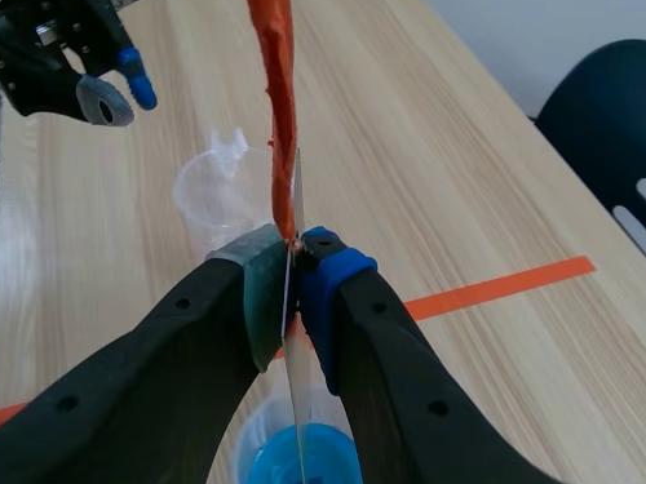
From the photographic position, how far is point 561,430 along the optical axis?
0.389 m

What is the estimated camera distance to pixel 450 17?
1.061 metres

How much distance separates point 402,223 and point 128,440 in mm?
456

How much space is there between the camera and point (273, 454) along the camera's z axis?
0.336 m

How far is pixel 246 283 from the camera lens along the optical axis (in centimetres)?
10.1

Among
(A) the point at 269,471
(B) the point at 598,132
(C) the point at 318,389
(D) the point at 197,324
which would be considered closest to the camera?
(D) the point at 197,324

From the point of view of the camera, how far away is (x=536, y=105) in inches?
43.49

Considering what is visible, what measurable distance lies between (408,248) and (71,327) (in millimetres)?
303

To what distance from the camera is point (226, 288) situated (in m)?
0.095

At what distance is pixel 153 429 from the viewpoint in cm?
7.4

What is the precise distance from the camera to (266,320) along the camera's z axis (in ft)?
0.372

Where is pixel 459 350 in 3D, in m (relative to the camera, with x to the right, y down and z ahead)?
(0.116, 0.092, 0.427)

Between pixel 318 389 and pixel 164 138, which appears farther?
pixel 164 138

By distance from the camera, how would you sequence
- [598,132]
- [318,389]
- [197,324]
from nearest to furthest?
1. [197,324]
2. [318,389]
3. [598,132]

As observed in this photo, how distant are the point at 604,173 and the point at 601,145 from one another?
0.041 m

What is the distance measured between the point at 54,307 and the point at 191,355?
15.72 inches

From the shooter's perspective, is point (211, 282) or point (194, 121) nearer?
point (211, 282)

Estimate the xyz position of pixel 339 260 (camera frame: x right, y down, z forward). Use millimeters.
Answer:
(3, 4, 104)

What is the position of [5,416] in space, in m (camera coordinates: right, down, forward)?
(-0.229, 0.126, 0.372)

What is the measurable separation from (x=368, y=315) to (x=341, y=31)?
0.708 metres

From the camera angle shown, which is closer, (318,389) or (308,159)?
(318,389)

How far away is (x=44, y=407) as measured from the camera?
0.213ft

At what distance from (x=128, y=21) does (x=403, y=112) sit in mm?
401
